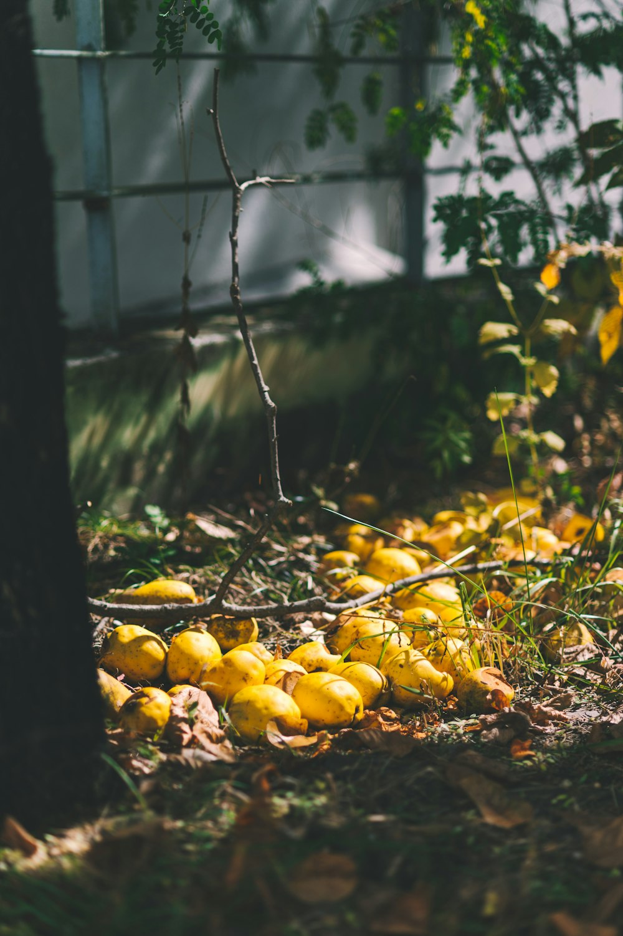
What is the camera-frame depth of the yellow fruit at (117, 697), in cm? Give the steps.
Opposite edges: (97, 669), (132, 693)
Real span parallel to the image plane: about 10.6 cm
Span in the image = sqrt((132 - 97)^2 + (693 - 669)^2) = 42 px
Focal length: about 860 px
Depth = focal length * real span / span in the image = 860 * 10.6 / 42 = 217.0 cm
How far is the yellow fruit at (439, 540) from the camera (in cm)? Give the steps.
Opposite edges: (431, 550), (460, 522)
Real span parallel to the image plane: about 14.3 cm
Span in the image = sqrt((460 - 431)^2 + (550 - 522)^2) = 40 px
Depth = focal length * real span / span in the image = 860 * 14.3 / 40 = 307.4 cm
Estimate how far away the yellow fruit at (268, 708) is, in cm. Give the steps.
Opposite edges: (230, 720), (306, 720)
Real span parallel to the image plane: about 18.5 cm
Span in the image = 306 - 230 = 76 px
Depth = focal length * real span / span in the image = 860 * 18.5 / 76 = 209.3 cm
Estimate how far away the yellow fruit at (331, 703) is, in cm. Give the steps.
Opposite edges: (292, 696), (361, 696)
Real span parallel to the image plane: about 17.1 cm
Span in the image = 361 - 292 = 69 px
Depth = focal length * real span / span in the image = 860 * 17.1 / 69 = 213.1 cm
